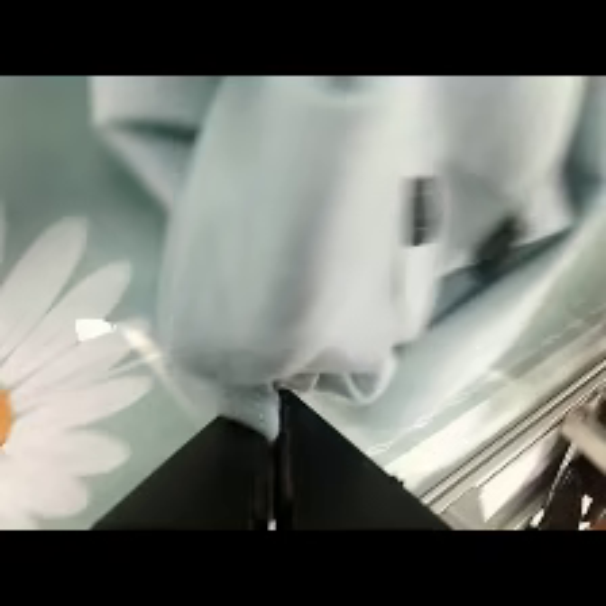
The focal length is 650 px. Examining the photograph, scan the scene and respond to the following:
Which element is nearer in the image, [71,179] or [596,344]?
[71,179]

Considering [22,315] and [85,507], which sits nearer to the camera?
[22,315]

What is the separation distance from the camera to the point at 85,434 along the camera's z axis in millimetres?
201

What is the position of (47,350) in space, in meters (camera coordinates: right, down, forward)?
(-0.065, 0.010, 0.178)

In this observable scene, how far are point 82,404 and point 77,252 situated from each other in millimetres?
50

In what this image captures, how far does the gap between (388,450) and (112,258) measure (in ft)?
0.724

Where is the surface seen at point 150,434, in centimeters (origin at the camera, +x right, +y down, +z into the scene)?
(-4.5, 4.1, 22.0)

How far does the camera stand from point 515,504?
566 mm

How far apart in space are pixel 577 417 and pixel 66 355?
0.483 metres

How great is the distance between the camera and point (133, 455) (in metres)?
0.219

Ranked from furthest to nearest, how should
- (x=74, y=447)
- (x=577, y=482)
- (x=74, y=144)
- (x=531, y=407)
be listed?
(x=577, y=482)
(x=531, y=407)
(x=74, y=447)
(x=74, y=144)

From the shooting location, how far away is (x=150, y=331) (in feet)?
0.656

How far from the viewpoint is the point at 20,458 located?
0.620 feet

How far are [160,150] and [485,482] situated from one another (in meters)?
0.402

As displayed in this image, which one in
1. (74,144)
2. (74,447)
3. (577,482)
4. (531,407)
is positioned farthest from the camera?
(577,482)

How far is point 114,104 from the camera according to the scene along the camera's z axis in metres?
0.157

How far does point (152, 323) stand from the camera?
0.655 ft

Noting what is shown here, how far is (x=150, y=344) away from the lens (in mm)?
203

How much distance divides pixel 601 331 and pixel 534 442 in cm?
10.2

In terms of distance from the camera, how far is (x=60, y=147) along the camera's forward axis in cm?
15.4

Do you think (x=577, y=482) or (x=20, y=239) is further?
(x=577, y=482)

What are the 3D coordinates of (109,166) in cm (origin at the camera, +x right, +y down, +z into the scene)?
(-4.4, -3.7, 16.5)

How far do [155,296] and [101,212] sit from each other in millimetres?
35
